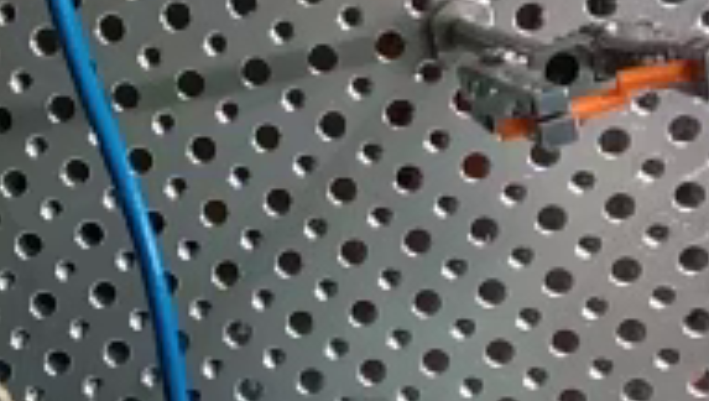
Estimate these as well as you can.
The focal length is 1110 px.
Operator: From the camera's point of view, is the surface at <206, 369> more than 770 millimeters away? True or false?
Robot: False.
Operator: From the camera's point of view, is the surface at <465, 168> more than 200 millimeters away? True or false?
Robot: True.
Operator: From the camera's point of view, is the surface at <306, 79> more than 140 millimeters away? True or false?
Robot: True.
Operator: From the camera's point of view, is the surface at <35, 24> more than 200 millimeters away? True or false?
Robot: True.
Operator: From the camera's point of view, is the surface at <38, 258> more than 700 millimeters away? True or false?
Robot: False.
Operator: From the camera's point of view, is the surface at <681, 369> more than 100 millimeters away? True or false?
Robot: True.
